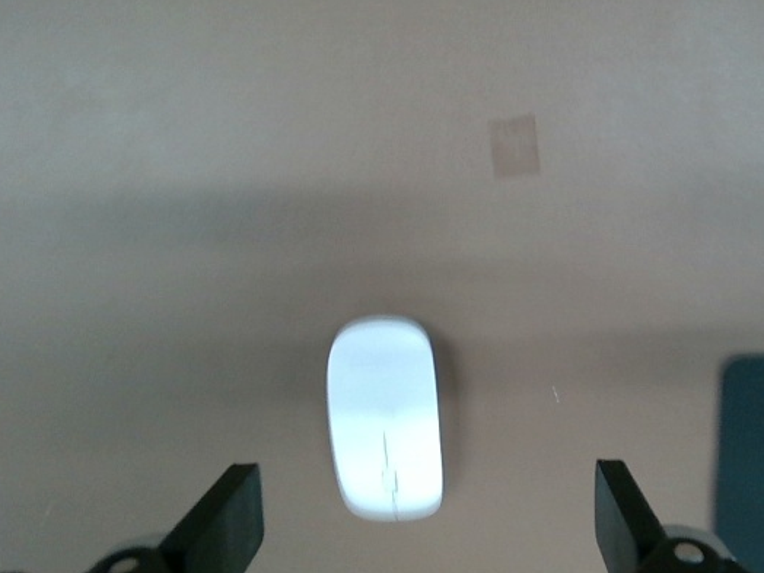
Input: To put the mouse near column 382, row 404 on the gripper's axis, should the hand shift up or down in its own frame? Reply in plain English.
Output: It's down.
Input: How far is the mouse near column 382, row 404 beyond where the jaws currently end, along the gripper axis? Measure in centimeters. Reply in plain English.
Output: 13.6 cm more.
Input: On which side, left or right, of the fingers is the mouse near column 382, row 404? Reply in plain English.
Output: For the mouse near column 382, row 404, it's left.
